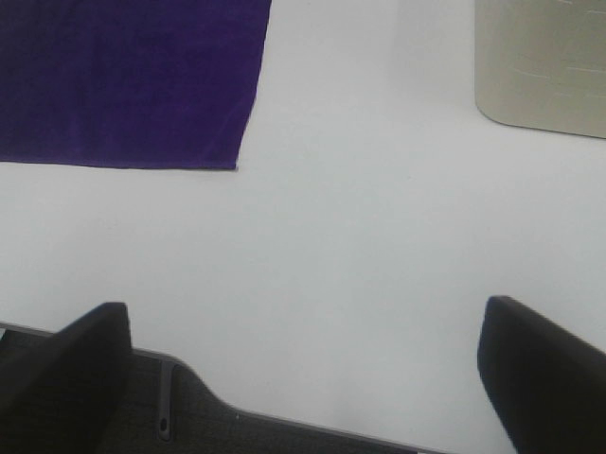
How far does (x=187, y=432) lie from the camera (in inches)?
40.48

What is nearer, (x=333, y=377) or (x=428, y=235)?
(x=333, y=377)

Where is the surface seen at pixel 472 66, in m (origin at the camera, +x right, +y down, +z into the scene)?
(0.176, -0.150, 0.498)

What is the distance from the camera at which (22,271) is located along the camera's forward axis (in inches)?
14.88

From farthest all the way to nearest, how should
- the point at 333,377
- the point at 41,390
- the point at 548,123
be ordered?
the point at 548,123 > the point at 333,377 > the point at 41,390

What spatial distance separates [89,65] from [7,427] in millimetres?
501

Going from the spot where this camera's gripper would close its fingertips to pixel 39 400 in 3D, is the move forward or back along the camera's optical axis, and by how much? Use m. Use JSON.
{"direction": "back", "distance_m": 0.039}

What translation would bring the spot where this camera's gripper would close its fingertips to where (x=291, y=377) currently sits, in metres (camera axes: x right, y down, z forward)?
(-0.009, 0.086, 0.213)

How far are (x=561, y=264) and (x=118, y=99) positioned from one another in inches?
16.93

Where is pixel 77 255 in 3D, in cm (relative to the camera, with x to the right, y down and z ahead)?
(-18.2, 3.6, 38.5)

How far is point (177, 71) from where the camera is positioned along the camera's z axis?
19.59 inches

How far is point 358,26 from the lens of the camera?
0.53 meters

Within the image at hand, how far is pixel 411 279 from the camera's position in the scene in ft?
1.22

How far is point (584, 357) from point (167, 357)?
11.82 inches

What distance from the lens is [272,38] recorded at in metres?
0.52

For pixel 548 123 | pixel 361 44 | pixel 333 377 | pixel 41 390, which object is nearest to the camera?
pixel 41 390

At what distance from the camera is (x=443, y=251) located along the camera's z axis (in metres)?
0.39

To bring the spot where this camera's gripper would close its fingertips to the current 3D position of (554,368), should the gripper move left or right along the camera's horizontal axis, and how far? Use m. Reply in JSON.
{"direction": "right", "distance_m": 0.047}

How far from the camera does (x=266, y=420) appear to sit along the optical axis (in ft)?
1.05

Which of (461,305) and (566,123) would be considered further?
(566,123)

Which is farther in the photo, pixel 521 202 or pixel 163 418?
pixel 163 418

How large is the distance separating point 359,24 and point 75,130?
32.1cm

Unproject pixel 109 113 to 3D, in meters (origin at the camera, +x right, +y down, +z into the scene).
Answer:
(-0.190, -0.095, 0.467)

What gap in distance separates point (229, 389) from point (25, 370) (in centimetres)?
26.2

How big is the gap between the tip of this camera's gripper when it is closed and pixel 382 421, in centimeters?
23.2

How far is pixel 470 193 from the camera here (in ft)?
1.36

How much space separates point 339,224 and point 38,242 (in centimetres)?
24.8
